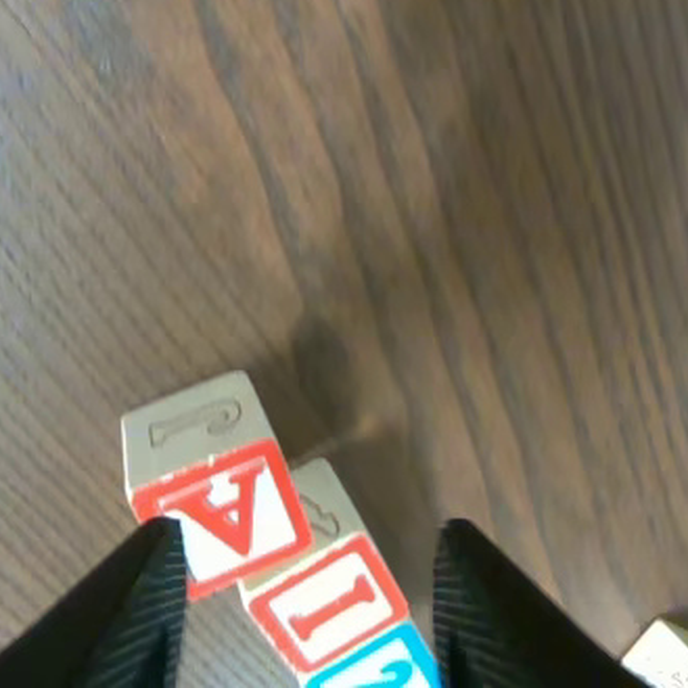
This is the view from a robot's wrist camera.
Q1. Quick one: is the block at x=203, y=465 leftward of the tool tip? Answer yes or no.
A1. Yes.

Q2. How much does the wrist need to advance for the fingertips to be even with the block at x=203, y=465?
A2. Projected onto the approach axis, the distance from the fingertips to the block at x=203, y=465 comes to 33 mm.

